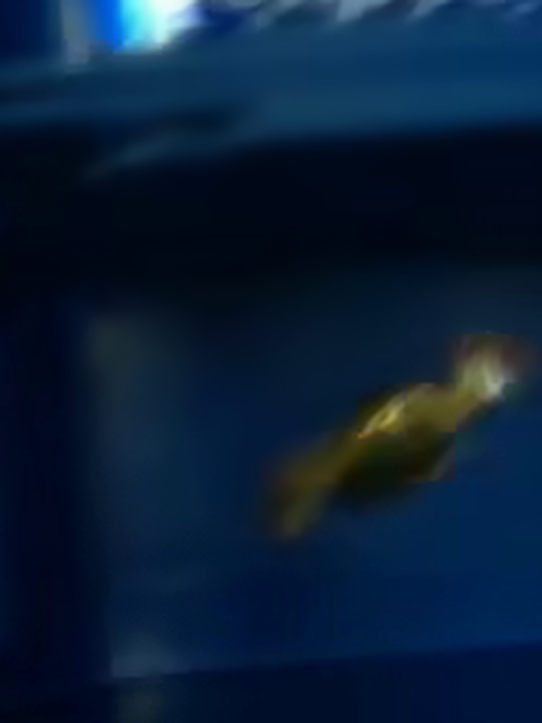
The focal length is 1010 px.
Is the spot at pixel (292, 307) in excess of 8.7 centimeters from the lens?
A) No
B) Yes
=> B) Yes
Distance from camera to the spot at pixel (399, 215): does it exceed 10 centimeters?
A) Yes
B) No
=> A) Yes
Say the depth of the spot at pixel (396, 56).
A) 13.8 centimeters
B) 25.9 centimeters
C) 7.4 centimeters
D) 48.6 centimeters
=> A) 13.8 centimeters
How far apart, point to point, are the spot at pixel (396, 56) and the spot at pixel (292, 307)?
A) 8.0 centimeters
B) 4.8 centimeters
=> A) 8.0 centimeters
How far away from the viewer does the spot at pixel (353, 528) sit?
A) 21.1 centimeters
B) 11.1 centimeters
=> A) 21.1 centimeters
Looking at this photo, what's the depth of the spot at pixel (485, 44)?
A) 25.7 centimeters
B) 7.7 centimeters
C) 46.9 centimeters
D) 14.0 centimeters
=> D) 14.0 centimeters
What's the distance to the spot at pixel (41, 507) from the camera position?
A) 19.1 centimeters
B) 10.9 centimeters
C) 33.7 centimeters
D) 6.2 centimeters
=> A) 19.1 centimeters
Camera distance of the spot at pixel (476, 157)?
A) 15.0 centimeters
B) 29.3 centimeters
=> A) 15.0 centimeters
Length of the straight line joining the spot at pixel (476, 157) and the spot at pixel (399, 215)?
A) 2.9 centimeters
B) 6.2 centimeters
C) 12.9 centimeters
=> A) 2.9 centimeters
